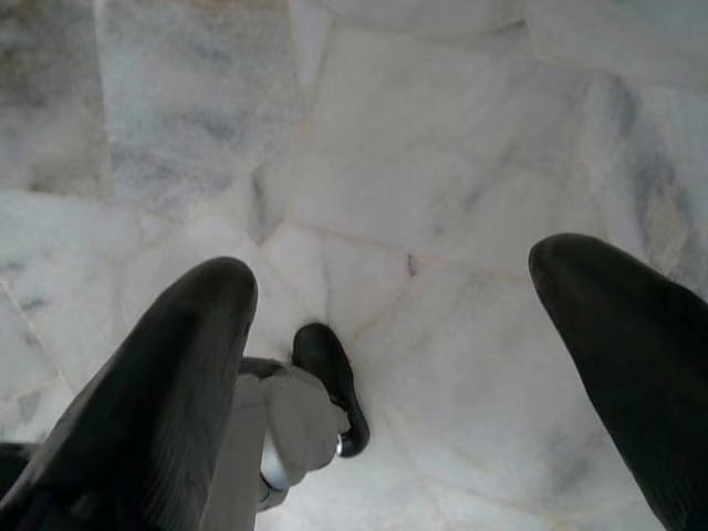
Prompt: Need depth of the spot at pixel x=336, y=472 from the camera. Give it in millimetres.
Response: Close to 670 mm.

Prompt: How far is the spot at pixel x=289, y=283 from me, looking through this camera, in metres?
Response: That's 0.671 m.

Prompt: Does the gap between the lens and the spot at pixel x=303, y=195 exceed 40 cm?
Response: Yes

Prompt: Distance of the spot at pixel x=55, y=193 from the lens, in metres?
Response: I'd say 0.697 m.

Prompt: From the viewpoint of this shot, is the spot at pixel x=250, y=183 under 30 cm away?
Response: No

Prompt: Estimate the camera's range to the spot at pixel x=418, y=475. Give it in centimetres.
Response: It's about 66.4 cm away.

